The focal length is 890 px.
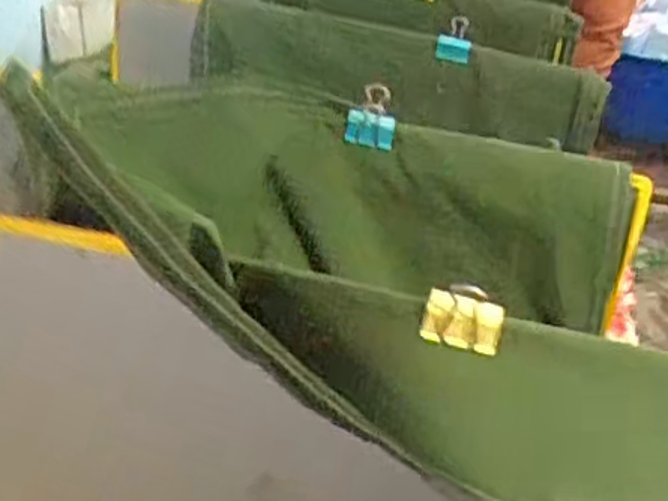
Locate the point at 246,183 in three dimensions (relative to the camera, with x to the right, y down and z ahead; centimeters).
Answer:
(-5.9, -4.5, 60.5)

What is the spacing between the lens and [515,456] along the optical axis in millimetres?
405

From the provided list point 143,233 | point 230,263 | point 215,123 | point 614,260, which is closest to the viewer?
point 143,233

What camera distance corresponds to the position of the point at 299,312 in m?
0.406

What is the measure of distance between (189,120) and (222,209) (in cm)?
7.4

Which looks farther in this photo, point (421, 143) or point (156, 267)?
point (421, 143)

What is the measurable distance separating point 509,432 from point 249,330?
13.1cm

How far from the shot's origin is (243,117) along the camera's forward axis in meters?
0.577

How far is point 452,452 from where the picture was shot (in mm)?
415

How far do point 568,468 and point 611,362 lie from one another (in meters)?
0.056

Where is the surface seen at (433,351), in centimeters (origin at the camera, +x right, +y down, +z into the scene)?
(4.5, 4.6, 40.0)

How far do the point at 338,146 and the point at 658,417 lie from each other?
1.009 ft

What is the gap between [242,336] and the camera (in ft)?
1.206

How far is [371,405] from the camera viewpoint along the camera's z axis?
16.52 inches

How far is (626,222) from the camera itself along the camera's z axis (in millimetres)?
628

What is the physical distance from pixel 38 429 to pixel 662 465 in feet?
1.140

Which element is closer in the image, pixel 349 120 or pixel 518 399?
pixel 518 399

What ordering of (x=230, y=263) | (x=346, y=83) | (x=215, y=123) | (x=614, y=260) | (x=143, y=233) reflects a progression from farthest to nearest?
(x=346, y=83) → (x=614, y=260) → (x=215, y=123) → (x=230, y=263) → (x=143, y=233)

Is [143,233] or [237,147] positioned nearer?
[143,233]

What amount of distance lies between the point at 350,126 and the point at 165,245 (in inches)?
10.72

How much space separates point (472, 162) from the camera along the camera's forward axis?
599 millimetres

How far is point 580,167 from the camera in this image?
1.932 feet

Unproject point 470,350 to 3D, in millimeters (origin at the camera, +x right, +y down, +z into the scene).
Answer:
(61, 44, 395)
